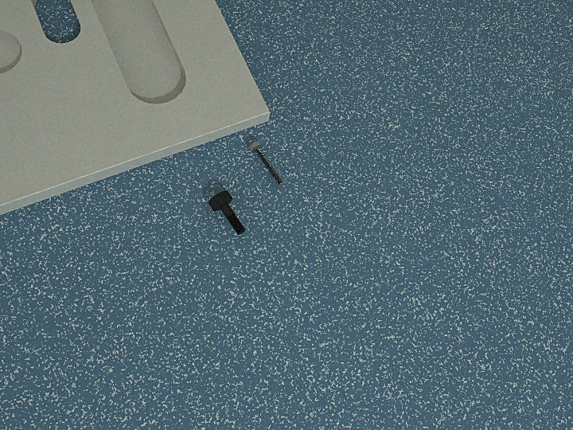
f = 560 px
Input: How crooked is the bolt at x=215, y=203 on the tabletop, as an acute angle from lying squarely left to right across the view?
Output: about 55 degrees
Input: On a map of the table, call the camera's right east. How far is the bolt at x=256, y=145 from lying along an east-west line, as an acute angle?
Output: about 56 degrees
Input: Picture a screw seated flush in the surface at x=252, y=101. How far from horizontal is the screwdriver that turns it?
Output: about 90 degrees
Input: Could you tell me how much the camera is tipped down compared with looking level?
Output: about 70 degrees
